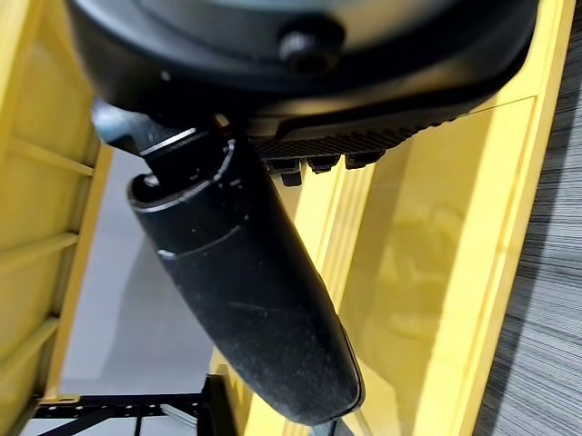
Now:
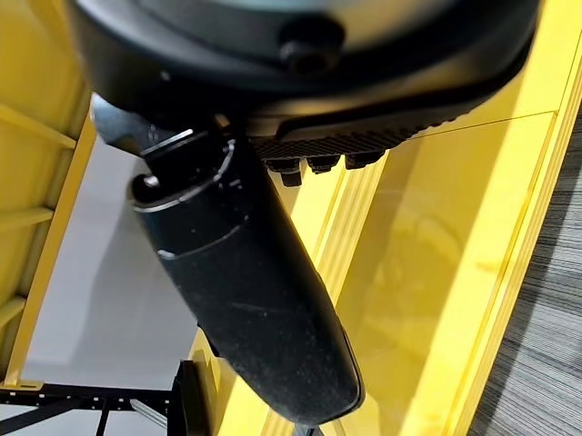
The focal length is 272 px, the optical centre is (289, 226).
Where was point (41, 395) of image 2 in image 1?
[78, 407]
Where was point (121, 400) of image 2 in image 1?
[152, 406]
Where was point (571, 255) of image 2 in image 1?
[566, 230]
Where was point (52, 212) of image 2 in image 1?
[77, 235]
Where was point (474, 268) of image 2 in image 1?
[471, 252]
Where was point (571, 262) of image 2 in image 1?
[566, 237]
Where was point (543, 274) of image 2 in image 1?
[540, 251]
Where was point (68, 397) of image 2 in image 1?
[104, 407]
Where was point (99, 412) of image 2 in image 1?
[134, 419]
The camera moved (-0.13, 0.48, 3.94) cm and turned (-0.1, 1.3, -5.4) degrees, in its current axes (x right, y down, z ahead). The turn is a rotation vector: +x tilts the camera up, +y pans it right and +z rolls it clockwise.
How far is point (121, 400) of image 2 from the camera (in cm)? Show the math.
Match in image 1: (152, 406)
Lens distortion: small
Without the rotation = (152, 406) rotated by (0.1, -1.3, 5.4) degrees = (128, 393)
Shift in x = 128 − 121 = 7 px, too small to triangulate
Estimated depth ≈ 68.0 cm
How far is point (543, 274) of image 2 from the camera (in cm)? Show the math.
Match in image 1: (540, 251)
Lens distortion: small
Without the rotation = (540, 251) rotated by (0.1, -1.3, 5.4) degrees = (525, 273)
Shift in x = 525 − 543 = -18 px
Pixels from centre = 525 − 289 = 236 px
Depth = (focal length × move right − pixels from centre × move ahead) / shift = (272 × (-0.13) − 236 × 3.94) / (-18) = (-35.36 − 929.84) / (-18) = -965.2 / (-18) = 53.6 cm
